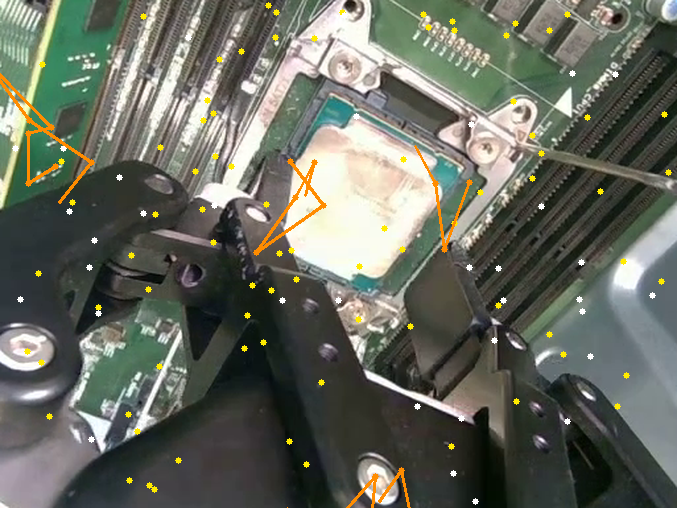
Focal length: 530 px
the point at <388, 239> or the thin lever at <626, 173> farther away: The point at <388, 239>
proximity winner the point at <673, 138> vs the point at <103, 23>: The point at <103, 23>
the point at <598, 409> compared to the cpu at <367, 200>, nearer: The point at <598, 409>
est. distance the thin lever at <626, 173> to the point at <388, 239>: 0.069 m
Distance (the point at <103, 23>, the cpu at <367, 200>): 0.082 m
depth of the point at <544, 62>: 0.143 m
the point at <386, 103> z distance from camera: 0.146 m
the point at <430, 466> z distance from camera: 0.077 m
